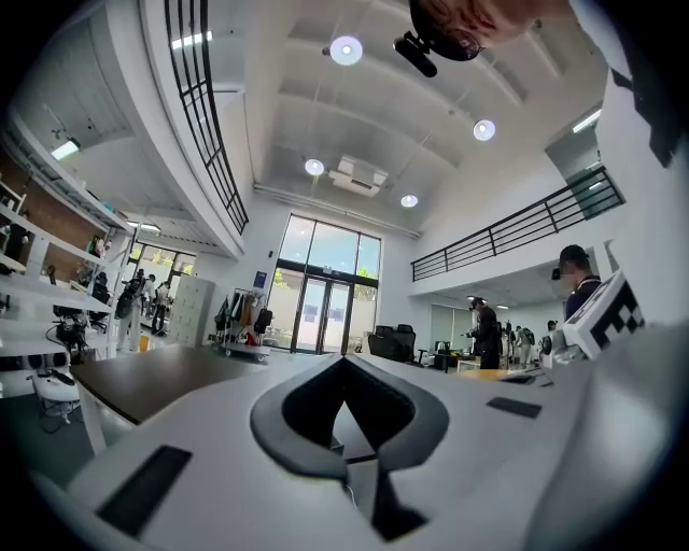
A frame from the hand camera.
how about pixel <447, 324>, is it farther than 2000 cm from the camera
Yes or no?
no

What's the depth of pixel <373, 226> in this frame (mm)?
6204

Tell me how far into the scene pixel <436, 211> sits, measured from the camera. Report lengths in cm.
532.8

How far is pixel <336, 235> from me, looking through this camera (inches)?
233.8

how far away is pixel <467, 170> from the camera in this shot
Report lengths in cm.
398.2

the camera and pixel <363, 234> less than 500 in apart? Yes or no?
yes

